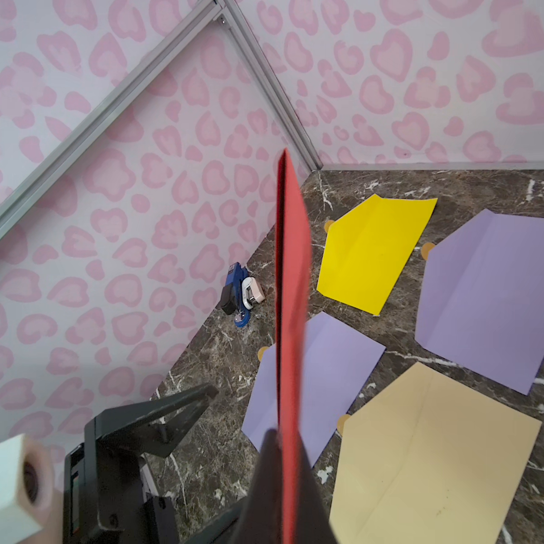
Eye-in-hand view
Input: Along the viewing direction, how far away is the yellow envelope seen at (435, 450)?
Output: About 13.1 inches from the camera.
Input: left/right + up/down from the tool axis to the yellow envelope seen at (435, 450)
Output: That's 6.6 inches right and 8.8 inches down.
